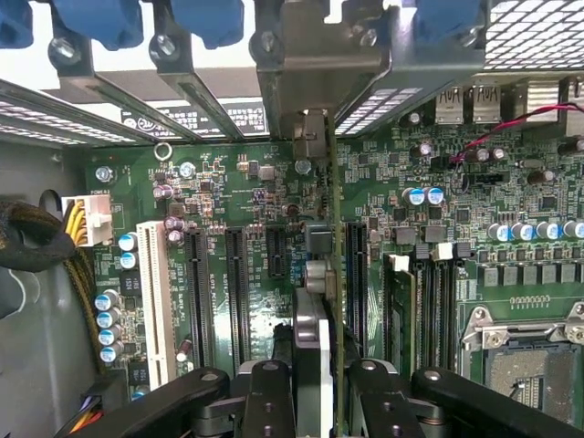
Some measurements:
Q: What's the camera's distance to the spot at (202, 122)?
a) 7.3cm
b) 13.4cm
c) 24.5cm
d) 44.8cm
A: b
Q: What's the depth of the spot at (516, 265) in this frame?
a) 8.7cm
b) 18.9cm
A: b
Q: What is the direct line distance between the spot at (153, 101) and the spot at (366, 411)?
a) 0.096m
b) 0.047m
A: a
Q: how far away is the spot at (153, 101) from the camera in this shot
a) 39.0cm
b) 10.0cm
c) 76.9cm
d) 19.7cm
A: b
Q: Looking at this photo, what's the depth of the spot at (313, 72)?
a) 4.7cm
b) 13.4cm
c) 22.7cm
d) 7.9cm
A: d
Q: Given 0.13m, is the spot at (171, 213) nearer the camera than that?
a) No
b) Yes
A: a
